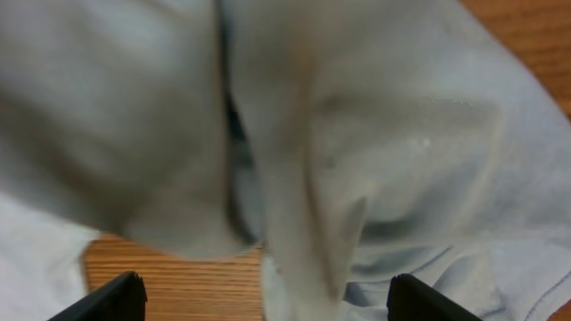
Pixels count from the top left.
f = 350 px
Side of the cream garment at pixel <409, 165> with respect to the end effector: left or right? From what I can see, right.
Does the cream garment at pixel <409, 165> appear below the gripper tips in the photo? No.
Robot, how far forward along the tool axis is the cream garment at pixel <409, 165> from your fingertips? 9.3 centimetres in the pointing direction.
